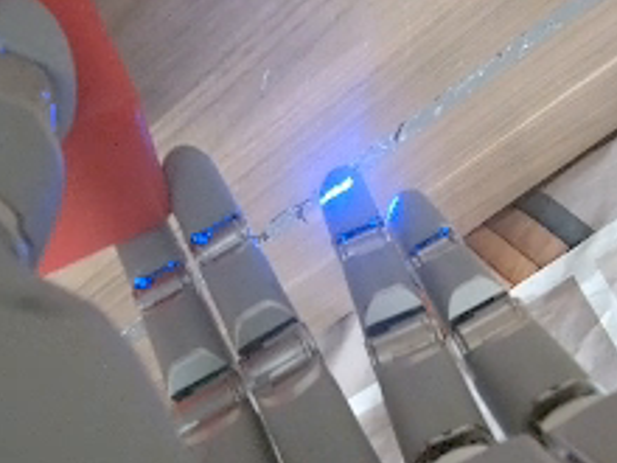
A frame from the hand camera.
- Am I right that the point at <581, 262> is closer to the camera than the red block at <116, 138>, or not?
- No.
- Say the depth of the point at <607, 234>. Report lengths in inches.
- 18.5in.
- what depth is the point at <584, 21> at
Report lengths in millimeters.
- 297mm.
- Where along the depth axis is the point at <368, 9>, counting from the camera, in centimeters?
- 21.1cm.
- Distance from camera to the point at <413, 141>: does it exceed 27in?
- No.
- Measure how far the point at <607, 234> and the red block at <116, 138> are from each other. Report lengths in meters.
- 0.428m.
